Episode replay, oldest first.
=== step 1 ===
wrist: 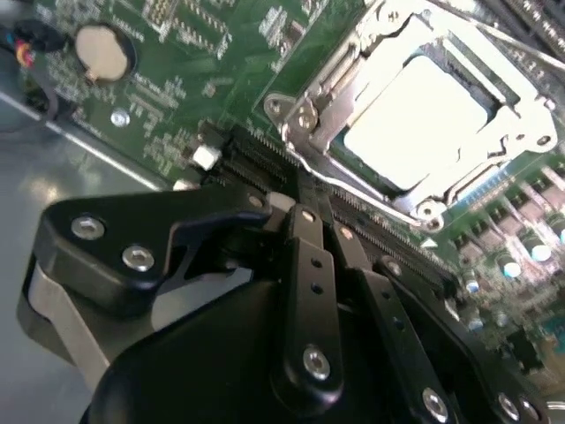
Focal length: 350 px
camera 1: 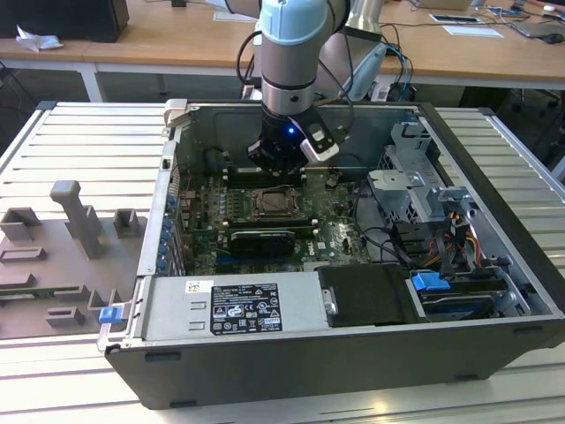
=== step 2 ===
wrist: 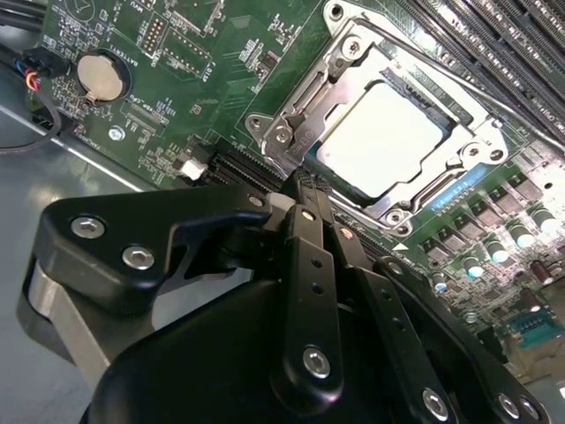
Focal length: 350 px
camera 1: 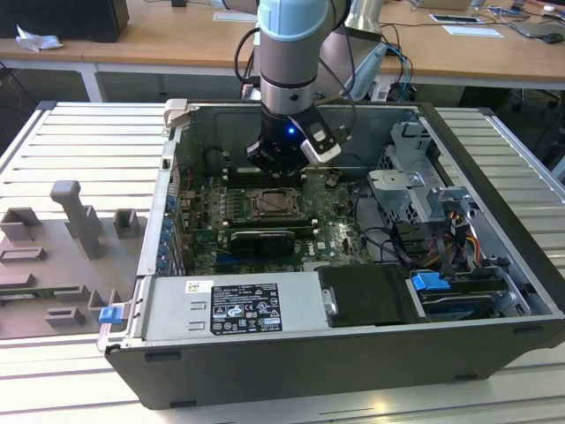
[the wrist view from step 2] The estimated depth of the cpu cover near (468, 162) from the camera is 154 mm.
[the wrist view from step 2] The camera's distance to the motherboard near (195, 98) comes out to 157 mm.
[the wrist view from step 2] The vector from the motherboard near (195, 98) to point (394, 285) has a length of 115 mm.
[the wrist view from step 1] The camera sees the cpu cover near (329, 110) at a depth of 135 mm.
